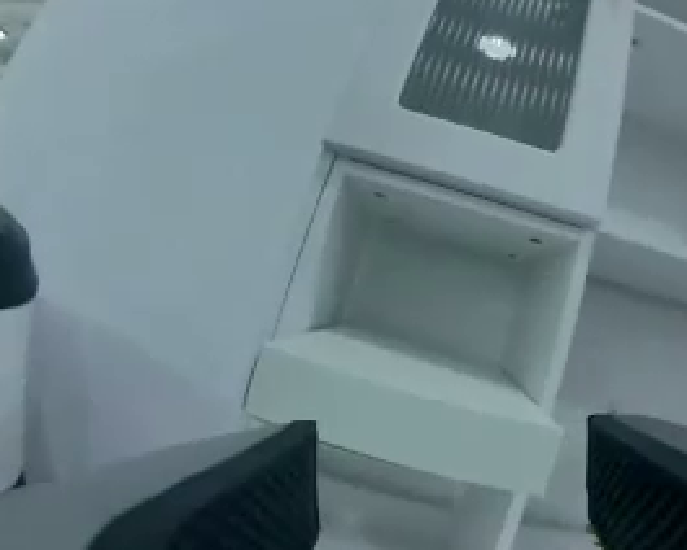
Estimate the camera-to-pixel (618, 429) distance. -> It's about 7 cm away.
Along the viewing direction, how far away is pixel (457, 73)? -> 37 cm.
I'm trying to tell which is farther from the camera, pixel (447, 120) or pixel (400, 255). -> Pixel (400, 255).
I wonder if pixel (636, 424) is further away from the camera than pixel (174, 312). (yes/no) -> no
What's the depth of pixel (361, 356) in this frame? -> 37 cm from the camera.
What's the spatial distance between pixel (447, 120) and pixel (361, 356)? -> About 25 cm, straight-line.
